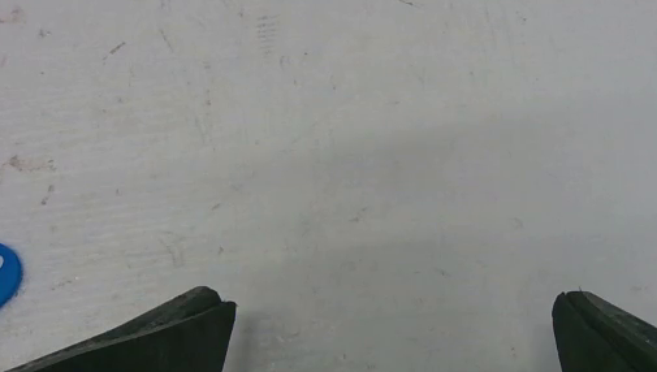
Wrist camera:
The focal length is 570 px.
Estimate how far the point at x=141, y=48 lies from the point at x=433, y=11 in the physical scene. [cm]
11.0 centimetres
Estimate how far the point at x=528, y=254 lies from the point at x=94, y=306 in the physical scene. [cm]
13.8 centimetres
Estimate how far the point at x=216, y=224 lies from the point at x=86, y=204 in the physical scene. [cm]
4.1 centimetres
